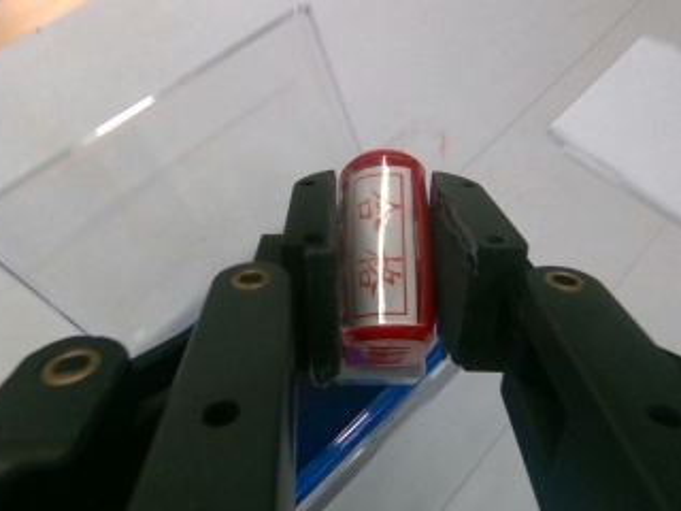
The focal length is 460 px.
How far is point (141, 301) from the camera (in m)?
0.219
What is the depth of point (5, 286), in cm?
22.8
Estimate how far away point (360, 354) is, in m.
0.105
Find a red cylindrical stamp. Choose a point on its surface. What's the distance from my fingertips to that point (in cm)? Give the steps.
Where the fingertips would meet: at (371, 235), depth ~ 10.8 cm
Red cylindrical stamp: at (384, 207), depth ~ 10.5 cm
Forward = object depth - fingertip depth = 10.5 - 10.8 = -0.3 cm
Right of the fingertips ~ 0.3 cm
Down from the fingertips ~ -0.6 cm
Total distance = sqrt(forward**2 + right**2 + down**2) = sqrt((-0.3)**2 + 0.3**2 + (-0.6)**2) = 0.7 cm
